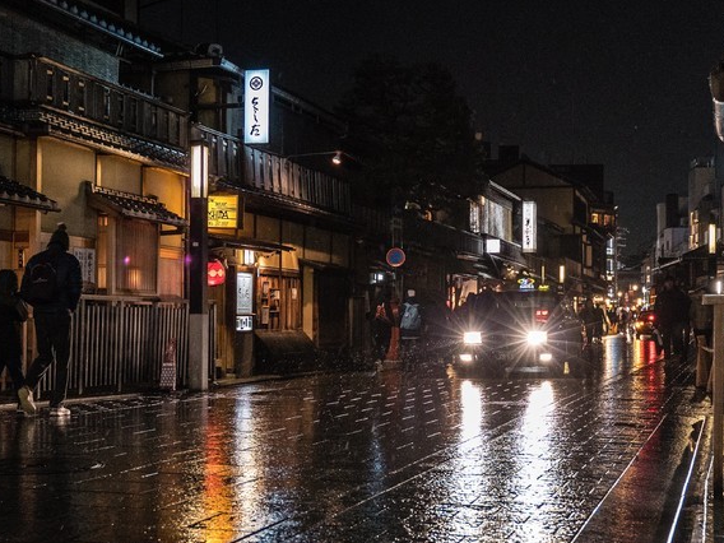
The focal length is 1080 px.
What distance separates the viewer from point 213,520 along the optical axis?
7.18 meters

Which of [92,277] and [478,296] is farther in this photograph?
[478,296]

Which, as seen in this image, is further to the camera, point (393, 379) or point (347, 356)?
point (347, 356)

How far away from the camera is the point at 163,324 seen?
20061 mm

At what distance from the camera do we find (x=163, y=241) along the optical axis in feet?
81.3

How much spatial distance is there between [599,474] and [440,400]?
8.40 metres

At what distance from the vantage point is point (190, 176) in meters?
21.0

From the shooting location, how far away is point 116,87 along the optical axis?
21977 millimetres

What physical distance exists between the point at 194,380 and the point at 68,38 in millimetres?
7679

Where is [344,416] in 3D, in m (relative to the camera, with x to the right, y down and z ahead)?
(-0.24, 2.01, 14.96)

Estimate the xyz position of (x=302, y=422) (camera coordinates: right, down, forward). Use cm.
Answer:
(-77, 197, 1400)

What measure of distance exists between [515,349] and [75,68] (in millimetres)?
11970

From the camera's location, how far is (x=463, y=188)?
38089 millimetres

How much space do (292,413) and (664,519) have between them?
838 centimetres

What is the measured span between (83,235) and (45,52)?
3705 millimetres

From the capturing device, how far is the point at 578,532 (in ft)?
22.9

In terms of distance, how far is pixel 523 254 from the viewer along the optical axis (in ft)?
225

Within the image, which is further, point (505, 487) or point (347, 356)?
point (347, 356)

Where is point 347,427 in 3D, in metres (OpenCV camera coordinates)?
(-0.18, 1.94, 13.35)

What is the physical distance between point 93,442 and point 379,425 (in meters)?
3.77

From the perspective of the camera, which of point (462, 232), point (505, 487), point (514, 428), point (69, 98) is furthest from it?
point (462, 232)

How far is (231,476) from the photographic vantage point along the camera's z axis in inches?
363

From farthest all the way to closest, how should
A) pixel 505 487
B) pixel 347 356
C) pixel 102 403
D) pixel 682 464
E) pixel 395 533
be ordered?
1. pixel 347 356
2. pixel 102 403
3. pixel 682 464
4. pixel 505 487
5. pixel 395 533
